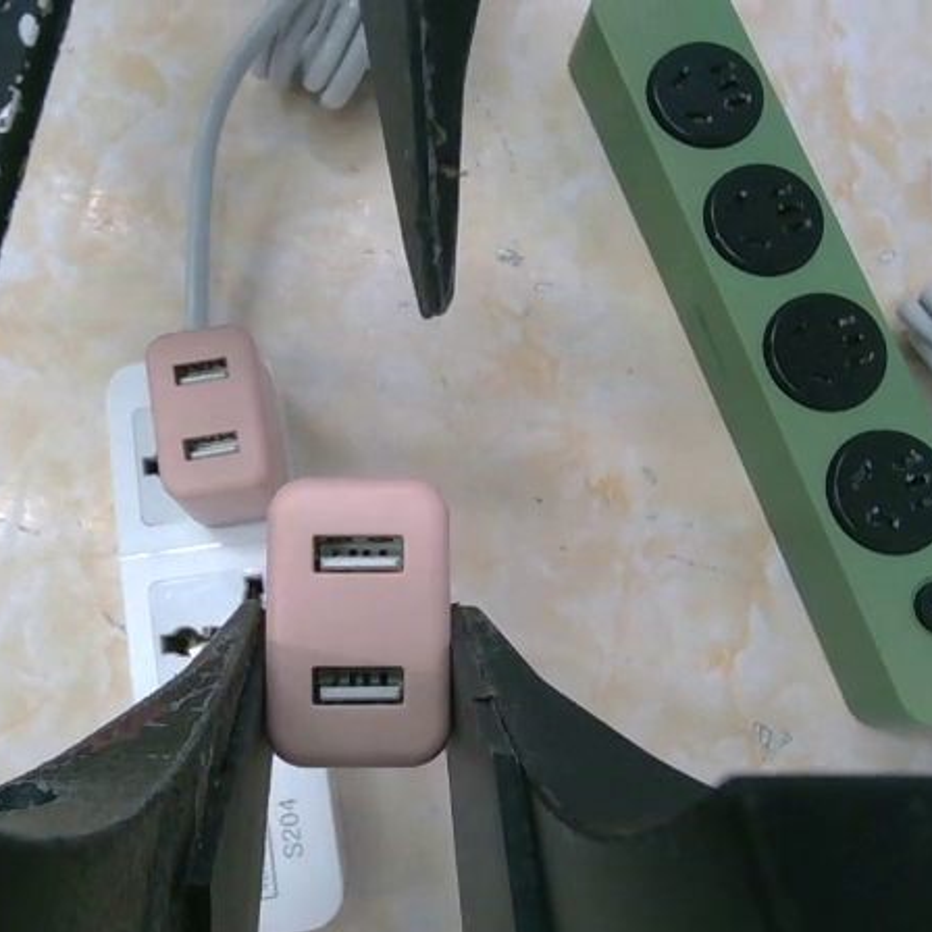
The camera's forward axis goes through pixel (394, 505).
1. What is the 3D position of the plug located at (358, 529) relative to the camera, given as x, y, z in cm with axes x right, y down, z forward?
[-0.5, 0.3, 12.4]
